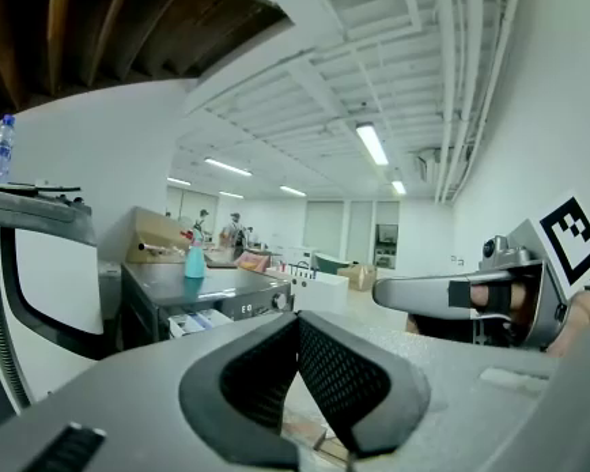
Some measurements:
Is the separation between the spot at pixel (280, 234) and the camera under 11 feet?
no
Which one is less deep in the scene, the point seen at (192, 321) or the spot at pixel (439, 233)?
the point seen at (192, 321)
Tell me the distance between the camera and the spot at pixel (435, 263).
~14.6 feet
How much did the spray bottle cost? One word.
Unknown
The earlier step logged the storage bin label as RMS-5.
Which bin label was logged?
The logged bin label was RMS-5.
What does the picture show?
A wide-angle view from a gripper with dark textured fingers shows a white room with a dark-topped unit holding a teal spray bottle, a black-and-white square marker on the right, and ceiling lights overhead.
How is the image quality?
The room is brightly lit, but the image is somewhat soft and distorted by the wide-angle lens.
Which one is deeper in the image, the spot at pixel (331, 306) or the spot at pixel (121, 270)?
the spot at pixel (331, 306)
